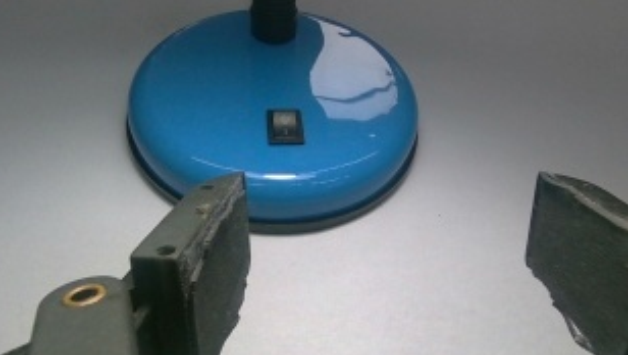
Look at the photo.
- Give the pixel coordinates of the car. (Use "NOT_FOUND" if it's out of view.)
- NOT_FOUND
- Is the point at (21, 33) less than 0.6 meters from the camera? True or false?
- True.
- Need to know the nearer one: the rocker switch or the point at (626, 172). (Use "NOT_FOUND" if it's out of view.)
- Going with the rocker switch.
